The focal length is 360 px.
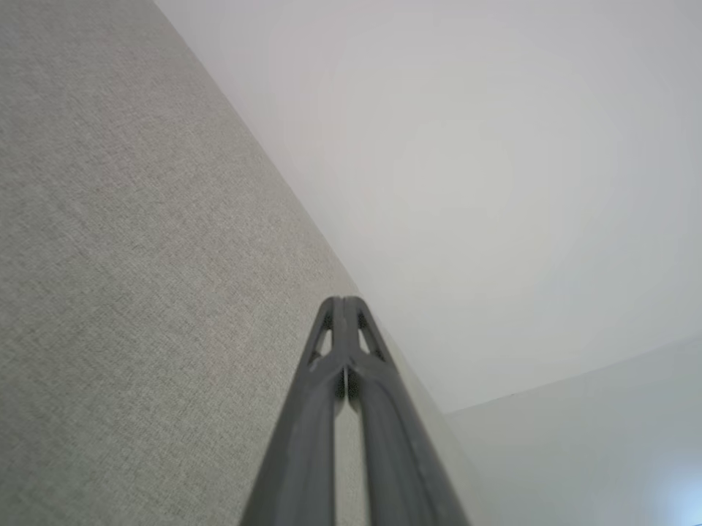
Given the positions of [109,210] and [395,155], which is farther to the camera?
[395,155]

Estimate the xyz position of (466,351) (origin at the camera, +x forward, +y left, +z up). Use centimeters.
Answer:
(80.9, -25.4, -19.4)

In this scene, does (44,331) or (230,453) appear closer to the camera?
(44,331)

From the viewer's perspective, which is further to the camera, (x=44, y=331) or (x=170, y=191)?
(x=170, y=191)

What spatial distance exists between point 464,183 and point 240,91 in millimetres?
398

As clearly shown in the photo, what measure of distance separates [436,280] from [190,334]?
572 mm

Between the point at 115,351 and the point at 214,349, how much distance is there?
0.193 feet

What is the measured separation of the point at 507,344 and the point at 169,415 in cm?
74.2

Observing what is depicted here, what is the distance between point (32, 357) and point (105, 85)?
7.86 inches

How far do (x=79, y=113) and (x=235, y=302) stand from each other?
15.4 centimetres

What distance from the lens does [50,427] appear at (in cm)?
14.1

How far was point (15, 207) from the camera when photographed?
0.160m

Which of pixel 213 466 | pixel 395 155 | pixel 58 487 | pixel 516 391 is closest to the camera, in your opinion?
pixel 58 487

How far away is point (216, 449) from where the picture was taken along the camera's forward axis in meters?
0.197

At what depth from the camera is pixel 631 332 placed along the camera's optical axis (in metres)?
0.710

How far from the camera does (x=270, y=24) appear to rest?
51.6cm

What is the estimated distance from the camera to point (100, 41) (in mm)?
263

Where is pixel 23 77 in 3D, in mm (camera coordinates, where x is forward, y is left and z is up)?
(191, 187, 106)

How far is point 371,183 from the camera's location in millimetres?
628

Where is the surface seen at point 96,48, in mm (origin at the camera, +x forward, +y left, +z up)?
(254, 191, 161)

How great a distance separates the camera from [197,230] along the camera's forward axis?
0.836 ft

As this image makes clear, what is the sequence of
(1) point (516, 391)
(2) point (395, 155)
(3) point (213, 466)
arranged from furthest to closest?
1. (1) point (516, 391)
2. (2) point (395, 155)
3. (3) point (213, 466)

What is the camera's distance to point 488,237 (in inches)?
25.56
